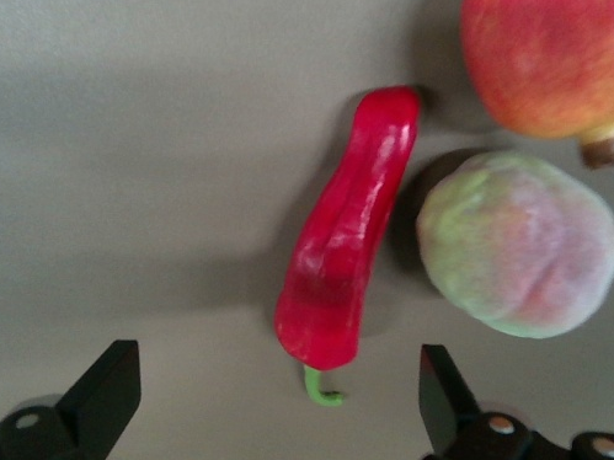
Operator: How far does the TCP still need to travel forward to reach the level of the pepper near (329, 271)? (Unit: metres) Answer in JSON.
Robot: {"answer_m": 0.034}
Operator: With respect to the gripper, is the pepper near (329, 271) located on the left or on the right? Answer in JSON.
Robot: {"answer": "right"}
